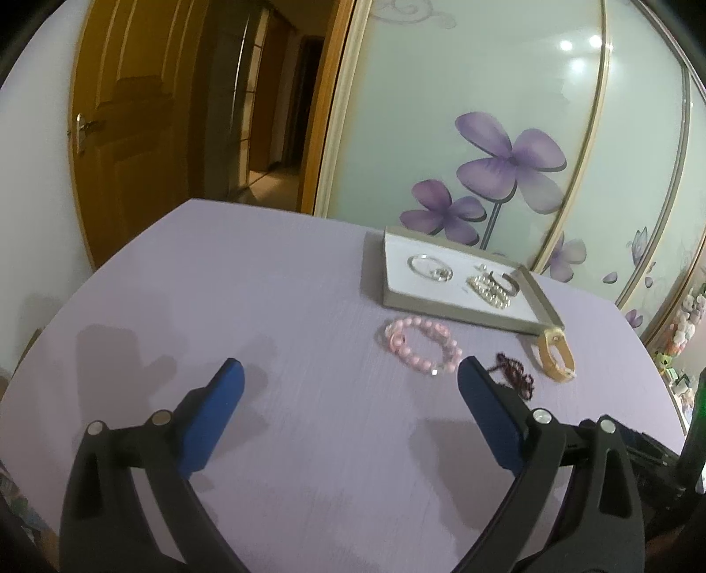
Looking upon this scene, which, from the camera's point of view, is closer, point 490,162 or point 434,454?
point 434,454

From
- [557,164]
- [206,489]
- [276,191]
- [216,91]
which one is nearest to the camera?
[206,489]

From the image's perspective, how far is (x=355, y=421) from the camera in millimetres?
205

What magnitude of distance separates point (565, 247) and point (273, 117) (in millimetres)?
3436

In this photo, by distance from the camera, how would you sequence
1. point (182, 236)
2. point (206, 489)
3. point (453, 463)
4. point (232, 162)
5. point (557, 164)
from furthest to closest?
point (232, 162) > point (557, 164) > point (182, 236) > point (453, 463) > point (206, 489)

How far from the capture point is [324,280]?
348mm

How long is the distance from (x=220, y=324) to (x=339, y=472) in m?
0.184

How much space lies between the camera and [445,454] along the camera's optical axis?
188mm

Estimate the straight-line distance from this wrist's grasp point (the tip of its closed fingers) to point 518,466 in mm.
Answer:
91

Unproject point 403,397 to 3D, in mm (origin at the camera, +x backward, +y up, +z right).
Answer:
(-231, -100, 47)

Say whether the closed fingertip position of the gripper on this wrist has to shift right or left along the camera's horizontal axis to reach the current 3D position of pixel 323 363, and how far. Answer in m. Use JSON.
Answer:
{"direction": "left", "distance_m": 0.027}

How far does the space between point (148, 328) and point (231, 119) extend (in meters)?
2.343

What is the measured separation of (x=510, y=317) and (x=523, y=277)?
0.663 feet

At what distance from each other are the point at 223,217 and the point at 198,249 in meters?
0.110

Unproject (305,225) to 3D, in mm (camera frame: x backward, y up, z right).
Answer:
(-462, 109, -82)

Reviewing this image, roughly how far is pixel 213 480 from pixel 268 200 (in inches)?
104.12

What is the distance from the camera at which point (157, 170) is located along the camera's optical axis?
1.060 meters

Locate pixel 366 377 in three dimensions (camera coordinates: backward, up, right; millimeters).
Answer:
(-243, -83, 13)

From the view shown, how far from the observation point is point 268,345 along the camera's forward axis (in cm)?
25.0

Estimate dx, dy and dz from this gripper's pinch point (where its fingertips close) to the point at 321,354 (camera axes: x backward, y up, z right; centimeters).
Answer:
(-12.4, -2.9, -3.0)

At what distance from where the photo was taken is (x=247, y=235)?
40.2 cm

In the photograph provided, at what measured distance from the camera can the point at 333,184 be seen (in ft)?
2.561

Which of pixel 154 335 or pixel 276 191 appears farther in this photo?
pixel 276 191

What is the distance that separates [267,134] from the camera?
2894 millimetres

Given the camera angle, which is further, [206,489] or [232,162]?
[232,162]

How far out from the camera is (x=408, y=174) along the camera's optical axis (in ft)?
2.436

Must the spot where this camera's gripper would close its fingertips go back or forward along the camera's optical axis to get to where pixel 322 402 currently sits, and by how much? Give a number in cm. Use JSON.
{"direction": "forward", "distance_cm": 8.3}
